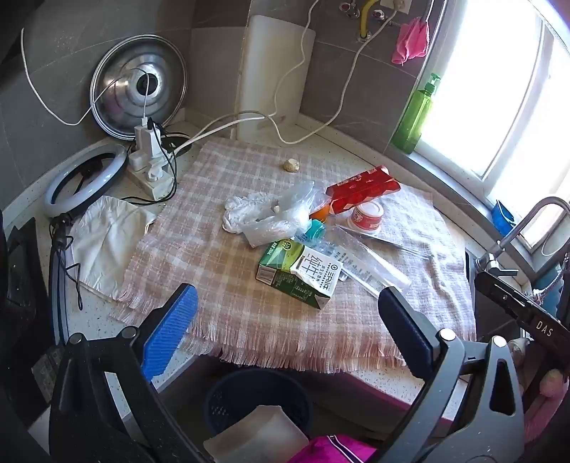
Determine whether the surface at (180, 253) or the surface at (401, 213) is closer to the camera.
surface at (180, 253)
closer one? the surface at (382, 144) / the surface at (370, 231)
surface at (370, 231)
Ranking the surface at (392, 276) and the surface at (153, 243) by distance from the camera, which comes out farther?
surface at (392, 276)
